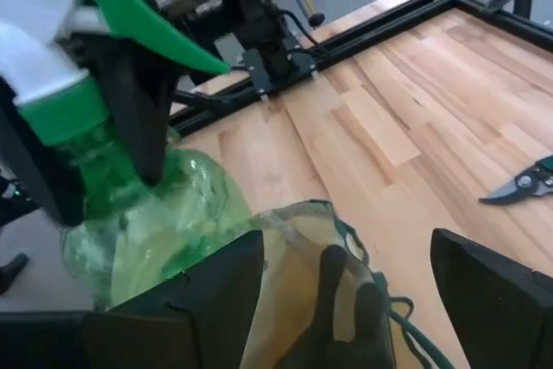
Left or right: where is the green spray bottle at pixel (155, 227) relative to the jaws?
That's left.
Going 5.3 centimetres along the direction the fingers point: short of the green spray bottle at pixel (155, 227) still? Write 1 for yes and 0 for no.
0
